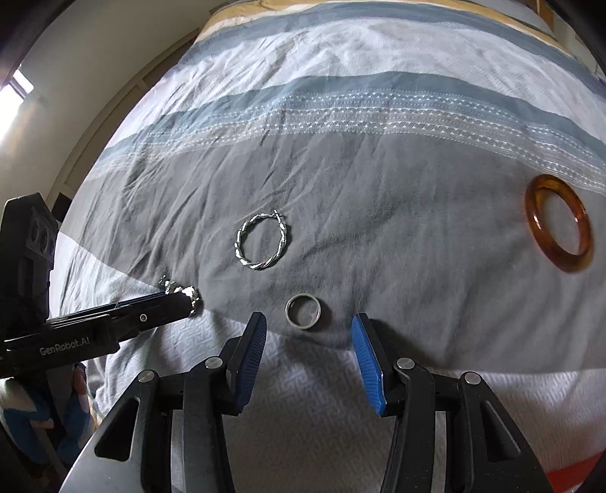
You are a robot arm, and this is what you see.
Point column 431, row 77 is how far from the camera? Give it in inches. 6.5 in
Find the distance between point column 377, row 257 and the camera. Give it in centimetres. 12.6 cm
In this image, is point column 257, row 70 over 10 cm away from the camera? yes
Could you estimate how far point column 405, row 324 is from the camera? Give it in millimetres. 110 mm
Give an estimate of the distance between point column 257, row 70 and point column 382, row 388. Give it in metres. 0.400 m
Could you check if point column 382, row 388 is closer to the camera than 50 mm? no
